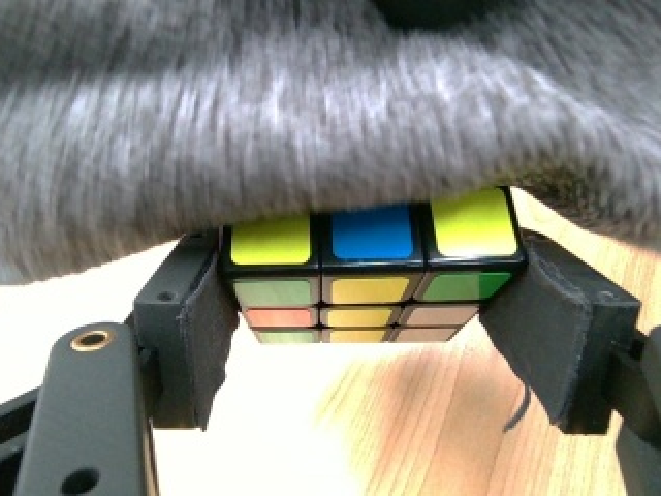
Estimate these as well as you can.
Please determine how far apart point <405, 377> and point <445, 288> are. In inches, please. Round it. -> 4 in
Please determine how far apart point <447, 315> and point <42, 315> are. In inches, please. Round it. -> 10 in
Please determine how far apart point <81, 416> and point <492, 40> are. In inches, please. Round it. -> 4 in
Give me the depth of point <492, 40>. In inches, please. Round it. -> 3 in
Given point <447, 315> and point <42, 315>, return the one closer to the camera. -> point <447, 315>
